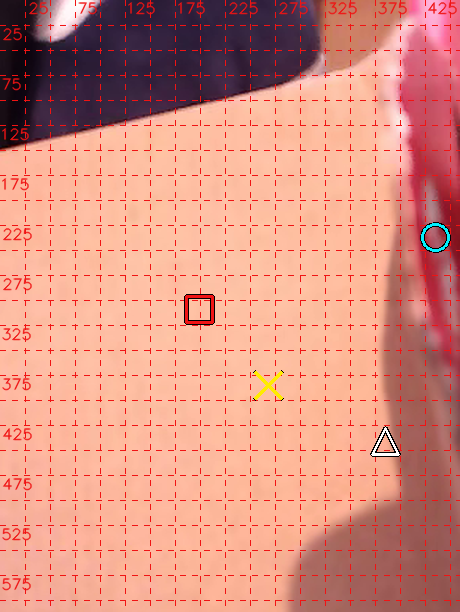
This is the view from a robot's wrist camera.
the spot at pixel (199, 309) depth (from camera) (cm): 9.7
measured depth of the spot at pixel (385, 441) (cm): 8.4
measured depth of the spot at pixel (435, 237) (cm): 8.6
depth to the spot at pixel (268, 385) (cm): 9.1
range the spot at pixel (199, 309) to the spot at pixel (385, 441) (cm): 3.0
